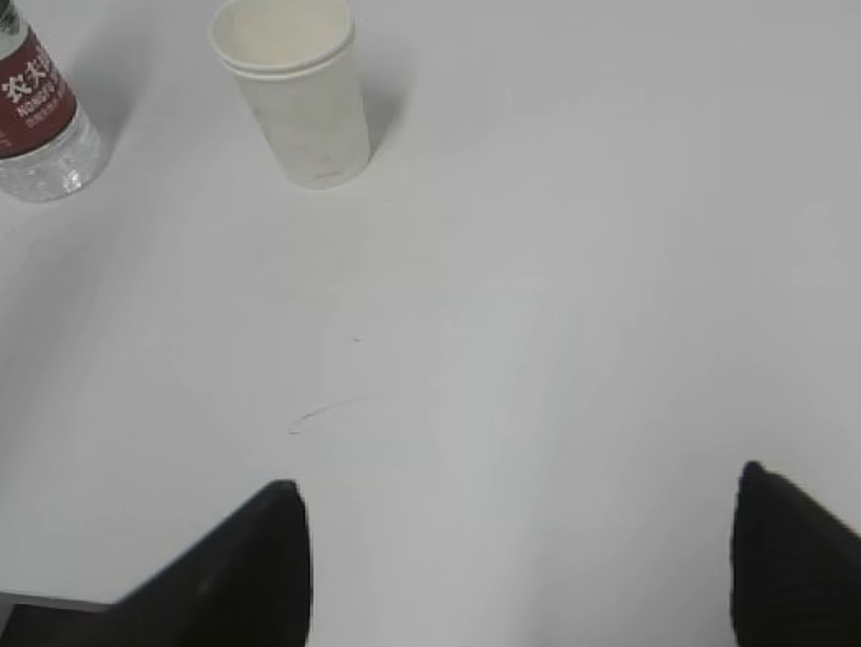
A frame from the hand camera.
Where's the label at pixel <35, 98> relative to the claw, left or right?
left
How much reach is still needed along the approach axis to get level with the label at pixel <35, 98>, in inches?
14.2
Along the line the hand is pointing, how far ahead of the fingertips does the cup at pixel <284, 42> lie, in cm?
38.2
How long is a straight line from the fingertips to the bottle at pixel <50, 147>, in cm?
44.7
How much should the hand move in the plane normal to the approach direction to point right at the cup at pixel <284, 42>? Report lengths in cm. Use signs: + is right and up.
[-12.2, 4.6]
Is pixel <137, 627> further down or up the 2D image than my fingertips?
down
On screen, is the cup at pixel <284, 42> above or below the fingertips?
above
